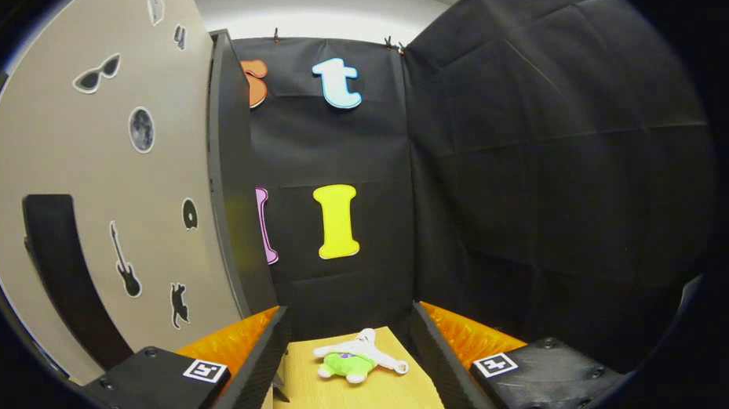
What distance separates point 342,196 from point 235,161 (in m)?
0.54

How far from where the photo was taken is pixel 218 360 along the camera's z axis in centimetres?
7.1

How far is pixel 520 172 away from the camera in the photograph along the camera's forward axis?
0.54 metres

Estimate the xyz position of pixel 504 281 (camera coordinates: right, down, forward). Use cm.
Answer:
(40.8, 25.5, 61.7)

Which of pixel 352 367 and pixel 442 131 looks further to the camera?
pixel 442 131

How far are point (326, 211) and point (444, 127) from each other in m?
0.55

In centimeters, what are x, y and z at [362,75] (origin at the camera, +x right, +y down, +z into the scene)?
(0.4, -62.9, 95.2)

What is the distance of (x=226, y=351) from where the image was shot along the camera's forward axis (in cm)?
8.0

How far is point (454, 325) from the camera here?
0.357 ft

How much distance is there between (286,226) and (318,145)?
355mm

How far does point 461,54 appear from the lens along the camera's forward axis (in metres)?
0.64

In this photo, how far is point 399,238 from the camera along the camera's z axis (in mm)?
1028

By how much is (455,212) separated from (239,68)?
0.81 meters

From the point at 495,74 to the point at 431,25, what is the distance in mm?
450

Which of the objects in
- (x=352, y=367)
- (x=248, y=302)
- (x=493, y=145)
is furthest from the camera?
(x=493, y=145)

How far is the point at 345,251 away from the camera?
93.6cm

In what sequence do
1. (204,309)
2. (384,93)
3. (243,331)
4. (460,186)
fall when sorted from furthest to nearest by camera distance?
(384,93)
(460,186)
(204,309)
(243,331)

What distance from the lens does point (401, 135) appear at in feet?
3.37

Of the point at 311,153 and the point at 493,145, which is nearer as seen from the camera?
the point at 493,145

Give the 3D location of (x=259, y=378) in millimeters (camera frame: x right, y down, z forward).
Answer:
(-41, 83, 72)

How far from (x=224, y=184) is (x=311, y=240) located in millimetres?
574

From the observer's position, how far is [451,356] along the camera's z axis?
0.08 meters

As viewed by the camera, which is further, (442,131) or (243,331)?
(442,131)
